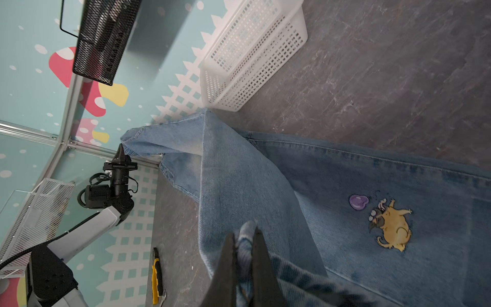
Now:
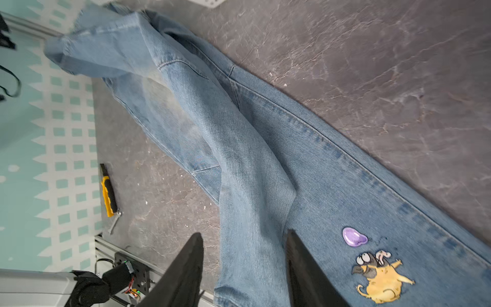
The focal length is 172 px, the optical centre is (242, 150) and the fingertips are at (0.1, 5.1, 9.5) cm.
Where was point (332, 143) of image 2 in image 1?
[318, 147]
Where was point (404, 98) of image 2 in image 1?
[345, 108]
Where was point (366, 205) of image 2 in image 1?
[354, 173]
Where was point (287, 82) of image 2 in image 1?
[283, 128]
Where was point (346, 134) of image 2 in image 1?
[324, 139]
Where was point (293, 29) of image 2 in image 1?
[279, 104]
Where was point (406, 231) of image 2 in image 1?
[386, 177]
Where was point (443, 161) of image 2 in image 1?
[381, 127]
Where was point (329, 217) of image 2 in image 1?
[336, 196]
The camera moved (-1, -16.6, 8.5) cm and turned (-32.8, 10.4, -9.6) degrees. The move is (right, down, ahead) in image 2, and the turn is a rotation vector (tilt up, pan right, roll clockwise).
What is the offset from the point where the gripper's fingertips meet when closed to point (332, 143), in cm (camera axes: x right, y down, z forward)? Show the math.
Match in image 1: (318, 147)
Lens distortion: small
With the camera's turn undone = (318, 147) rotated by (32.8, -10.4, 9.6) degrees = (300, 52)
Parallax in y = 52 - 143 = -91 px
Pixels from centre = 52 - 150 = -98 px
Depth = (focal length × move down - pixels from centre × move ahead) / parallax = (172 × (-16.6) - (-98) × 8.5) / (-91) = (-2855.2 - (-833)) / (-91) = -2022.2 / (-91) = 22.2 cm
Right of the camera = (x - centre x) × depth / focal length = (332 - 242) × 22.2 / 172 = 11.6 cm
Down from the camera = (y - centre y) × depth / focal length = (143 - 150) × 22.2 / 172 = -0.9 cm
From the fingertips = (right, down, depth) - fingertips = (11.6, -0.9, 22.2) - (0.1, 5.1, 9.5) = (11.5, -6.0, 12.7) cm
Is that point where the fingertips would close? no
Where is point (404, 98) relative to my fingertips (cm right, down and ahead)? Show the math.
Match in image 1: (345, 108)
Lens distortion: small
With the camera's turn undone = (345, 108) rotated by (32.8, -10.4, 9.6) degrees = (348, 7)
Parallax in y = 7 - 98 = -91 px
Pixels from centre = 7 - 150 = -143 px
Depth = (focal length × move down - pixels from centre × move ahead) / parallax = (172 × (-16.6) - (-143) × 8.5) / (-91) = (-2855.2 - (-1215.5)) / (-91) = -1639.7 / (-91) = 18.0 cm
Right of the camera ≈ 17.0 cm
Down from the camera ≈ -5.1 cm
From the fingertips = (right, down, depth) - fingertips = (17.0, -5.1, 18.0) - (0.1, 5.1, 9.5) = (16.9, -10.2, 8.5) cm
Is that point where the fingertips would close? no
